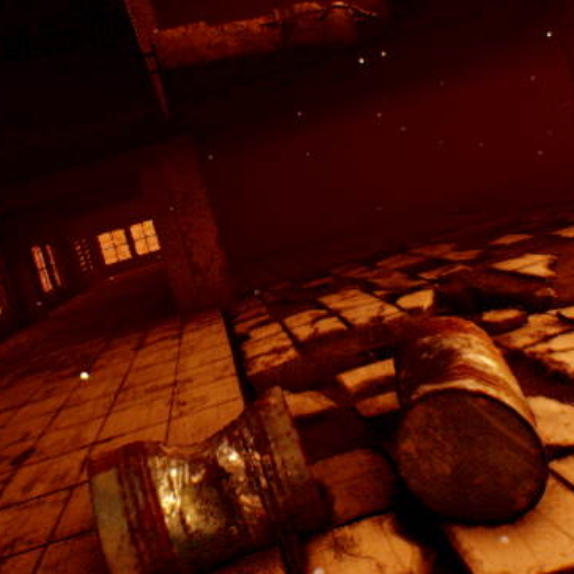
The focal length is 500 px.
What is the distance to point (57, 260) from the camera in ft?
55.1

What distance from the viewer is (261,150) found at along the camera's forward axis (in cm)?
1263

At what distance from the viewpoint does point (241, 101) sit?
626cm

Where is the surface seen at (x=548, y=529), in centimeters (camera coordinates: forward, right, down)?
(208, 92, 84)

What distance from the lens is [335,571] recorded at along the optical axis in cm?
212

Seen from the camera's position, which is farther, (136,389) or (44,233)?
(44,233)

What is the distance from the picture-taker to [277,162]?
12750 mm

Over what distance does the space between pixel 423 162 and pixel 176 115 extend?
9.07 m

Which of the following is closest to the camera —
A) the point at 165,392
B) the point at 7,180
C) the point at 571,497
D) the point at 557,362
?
the point at 571,497

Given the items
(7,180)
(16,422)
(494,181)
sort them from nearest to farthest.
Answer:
(16,422) → (7,180) → (494,181)

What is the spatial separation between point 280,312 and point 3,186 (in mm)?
4575

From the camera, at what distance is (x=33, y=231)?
14.3m

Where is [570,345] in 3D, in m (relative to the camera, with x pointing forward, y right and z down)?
(3.46, 1.75, 0.32)

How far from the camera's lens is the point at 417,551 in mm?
2158

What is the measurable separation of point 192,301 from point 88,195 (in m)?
5.67

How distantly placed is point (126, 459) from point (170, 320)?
566cm

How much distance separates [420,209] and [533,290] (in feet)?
27.4

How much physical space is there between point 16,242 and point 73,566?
11393 millimetres

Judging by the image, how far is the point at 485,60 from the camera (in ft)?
30.0

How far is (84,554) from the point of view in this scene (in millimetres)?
2434

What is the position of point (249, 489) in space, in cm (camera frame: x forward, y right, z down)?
(202, -16, 74)

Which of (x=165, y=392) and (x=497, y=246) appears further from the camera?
(x=497, y=246)

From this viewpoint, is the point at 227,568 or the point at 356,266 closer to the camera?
the point at 227,568
